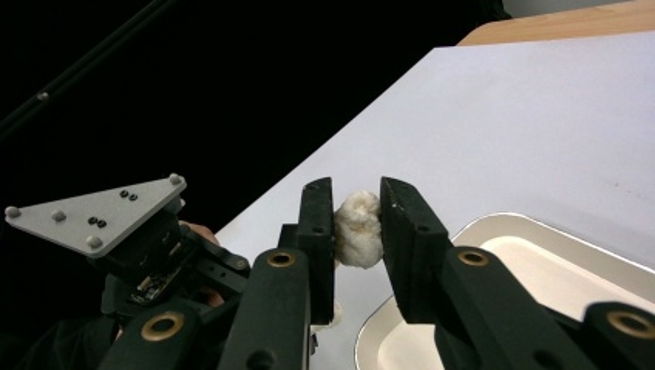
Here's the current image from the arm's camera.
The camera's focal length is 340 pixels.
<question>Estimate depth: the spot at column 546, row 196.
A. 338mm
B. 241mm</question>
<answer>B. 241mm</answer>
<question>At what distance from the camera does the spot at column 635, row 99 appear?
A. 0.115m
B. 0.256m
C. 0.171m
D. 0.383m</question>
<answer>B. 0.256m</answer>
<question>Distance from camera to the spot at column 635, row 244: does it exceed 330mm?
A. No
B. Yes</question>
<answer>A. No</answer>
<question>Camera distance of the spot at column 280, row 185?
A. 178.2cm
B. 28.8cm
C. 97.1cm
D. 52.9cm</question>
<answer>D. 52.9cm</answer>
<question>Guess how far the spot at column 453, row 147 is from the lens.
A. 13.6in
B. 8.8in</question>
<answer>A. 13.6in</answer>
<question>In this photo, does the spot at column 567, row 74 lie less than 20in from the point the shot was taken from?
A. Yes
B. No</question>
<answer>A. Yes</answer>
